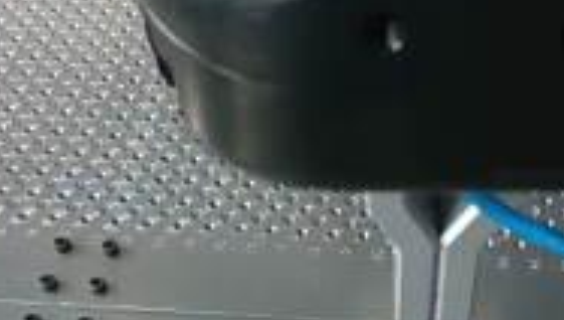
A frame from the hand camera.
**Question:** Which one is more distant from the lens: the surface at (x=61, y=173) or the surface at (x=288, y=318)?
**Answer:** The surface at (x=61, y=173)

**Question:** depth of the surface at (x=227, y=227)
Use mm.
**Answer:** 595 millimetres

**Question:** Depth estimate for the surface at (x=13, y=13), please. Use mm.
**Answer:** 773 millimetres

